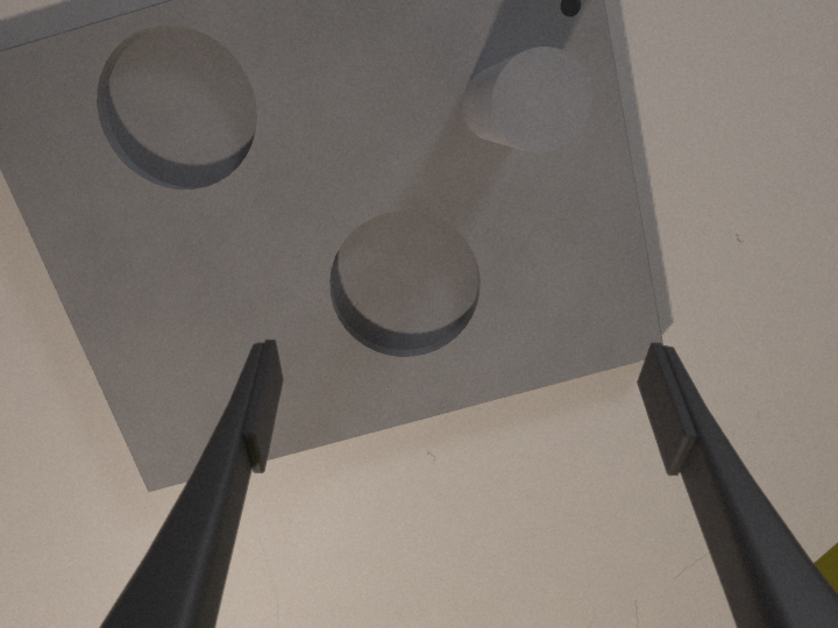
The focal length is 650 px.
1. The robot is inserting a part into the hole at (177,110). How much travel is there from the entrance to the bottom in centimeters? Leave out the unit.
0.7
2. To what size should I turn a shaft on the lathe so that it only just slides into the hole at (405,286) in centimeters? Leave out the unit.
4.8
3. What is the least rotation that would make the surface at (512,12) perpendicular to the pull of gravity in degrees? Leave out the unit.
0
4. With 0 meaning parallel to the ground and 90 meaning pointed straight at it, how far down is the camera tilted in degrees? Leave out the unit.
73
